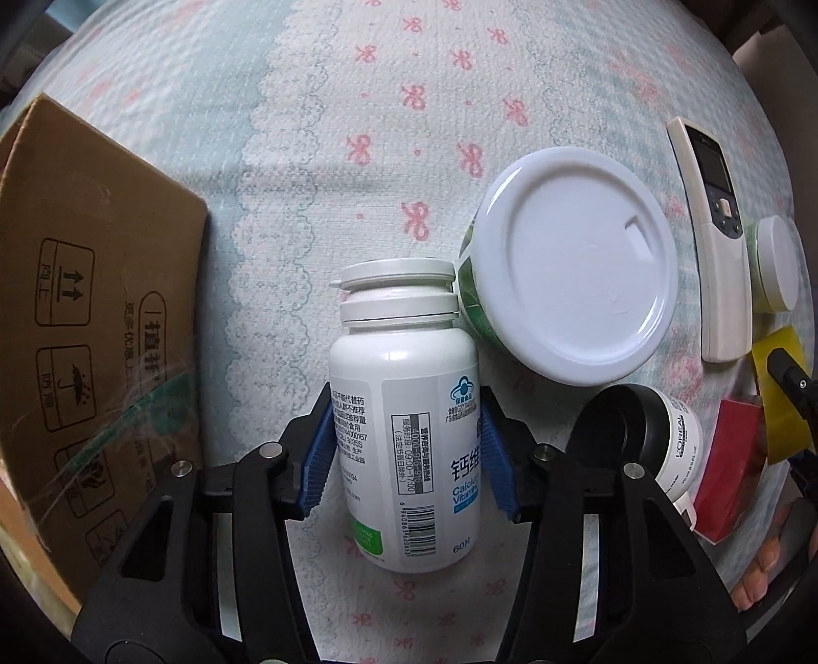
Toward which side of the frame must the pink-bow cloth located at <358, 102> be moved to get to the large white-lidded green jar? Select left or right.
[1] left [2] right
[2]
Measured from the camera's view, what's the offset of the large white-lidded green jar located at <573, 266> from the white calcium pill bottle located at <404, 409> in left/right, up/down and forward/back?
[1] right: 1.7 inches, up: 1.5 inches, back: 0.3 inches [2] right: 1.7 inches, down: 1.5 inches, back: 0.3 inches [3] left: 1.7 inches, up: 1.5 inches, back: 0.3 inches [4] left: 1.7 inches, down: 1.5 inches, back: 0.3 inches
[1]
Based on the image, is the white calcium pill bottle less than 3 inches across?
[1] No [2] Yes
[2]
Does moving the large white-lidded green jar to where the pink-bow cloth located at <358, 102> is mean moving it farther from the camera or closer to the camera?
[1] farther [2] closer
[1]
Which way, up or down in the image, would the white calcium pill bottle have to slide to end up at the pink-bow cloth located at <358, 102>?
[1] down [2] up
[2]
